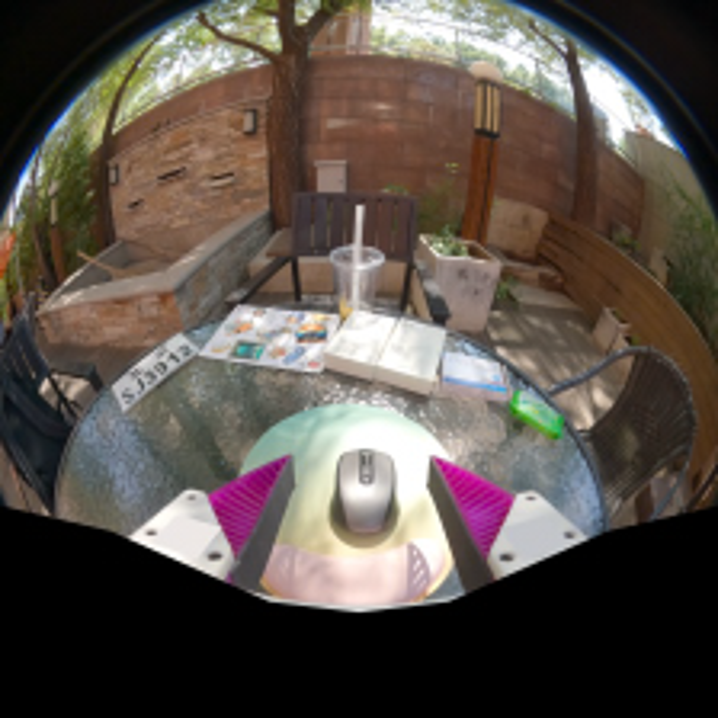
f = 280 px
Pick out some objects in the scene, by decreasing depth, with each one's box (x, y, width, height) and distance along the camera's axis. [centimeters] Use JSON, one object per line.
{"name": "white stone planter", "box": [417, 237, 86, 96], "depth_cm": 151.6}
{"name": "dark slatted chair", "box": [231, 192, 218, 132], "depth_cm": 99.1}
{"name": "clear plastic cup", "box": [330, 247, 55, 74], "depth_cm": 43.9}
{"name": "sticker sheet", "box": [199, 305, 141, 67], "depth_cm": 43.9}
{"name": "white license plate", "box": [112, 333, 87, 80], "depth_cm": 40.8}
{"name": "white open book", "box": [324, 311, 122, 83], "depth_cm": 39.4}
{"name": "green plastic pack", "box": [510, 391, 54, 48], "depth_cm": 33.0}
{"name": "gray computer mouse", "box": [337, 449, 57, 86], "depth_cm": 23.2}
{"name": "round pastel mouse pad", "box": [240, 404, 212, 202], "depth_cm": 18.7}

